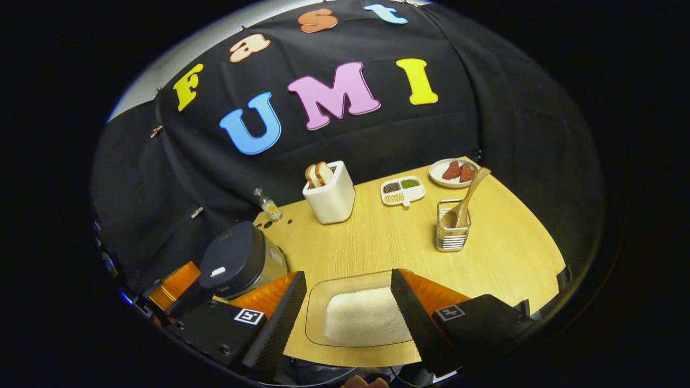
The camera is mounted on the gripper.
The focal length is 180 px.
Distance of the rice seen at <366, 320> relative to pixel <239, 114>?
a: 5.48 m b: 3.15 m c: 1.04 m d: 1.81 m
c
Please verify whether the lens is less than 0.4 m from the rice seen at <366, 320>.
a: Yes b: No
a
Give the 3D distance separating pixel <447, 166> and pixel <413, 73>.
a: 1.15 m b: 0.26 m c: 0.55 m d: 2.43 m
c
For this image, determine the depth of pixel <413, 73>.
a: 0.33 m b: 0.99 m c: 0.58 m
c
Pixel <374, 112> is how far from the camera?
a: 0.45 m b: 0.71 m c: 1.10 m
b
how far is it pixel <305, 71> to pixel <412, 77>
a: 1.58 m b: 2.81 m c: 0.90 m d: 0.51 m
d
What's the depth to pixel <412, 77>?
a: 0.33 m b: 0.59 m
b
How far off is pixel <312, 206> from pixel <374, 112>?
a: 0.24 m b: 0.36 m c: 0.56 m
c
